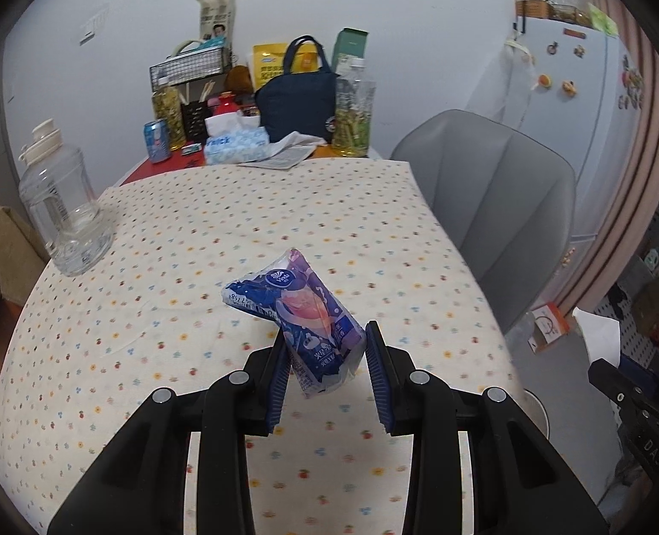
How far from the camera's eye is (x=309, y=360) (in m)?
0.100

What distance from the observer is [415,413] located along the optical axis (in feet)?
0.211

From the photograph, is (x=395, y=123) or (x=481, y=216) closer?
(x=481, y=216)

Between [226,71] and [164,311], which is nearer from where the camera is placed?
[164,311]

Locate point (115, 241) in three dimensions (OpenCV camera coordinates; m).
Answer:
(-0.340, -0.039, 0.313)

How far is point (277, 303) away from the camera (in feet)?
0.380

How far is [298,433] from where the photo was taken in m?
0.168

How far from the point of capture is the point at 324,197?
16.09 inches

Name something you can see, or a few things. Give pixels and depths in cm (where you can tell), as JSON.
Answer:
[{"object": "blue can", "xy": [157, 140], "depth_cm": 50.5}, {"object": "tissue box", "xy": [236, 144], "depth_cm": 47.5}, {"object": "navy bag", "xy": [296, 99], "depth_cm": 52.7}, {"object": "bottle", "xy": [353, 114], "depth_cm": 49.6}, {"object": "clear water jug", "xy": [61, 208]}, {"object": "desk", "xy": [200, 255], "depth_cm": 30.0}]

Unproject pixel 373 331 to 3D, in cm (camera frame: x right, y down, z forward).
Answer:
(1.9, 2.8, 11.0)

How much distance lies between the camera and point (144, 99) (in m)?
0.651

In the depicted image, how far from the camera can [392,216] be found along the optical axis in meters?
0.383

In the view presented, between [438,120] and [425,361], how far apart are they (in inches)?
23.74

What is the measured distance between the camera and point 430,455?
4.6cm

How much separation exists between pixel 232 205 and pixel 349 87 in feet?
1.147

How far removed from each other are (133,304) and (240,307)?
0.216 meters

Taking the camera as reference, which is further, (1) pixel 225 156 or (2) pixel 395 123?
(2) pixel 395 123

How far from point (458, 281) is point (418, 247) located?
7.2 cm
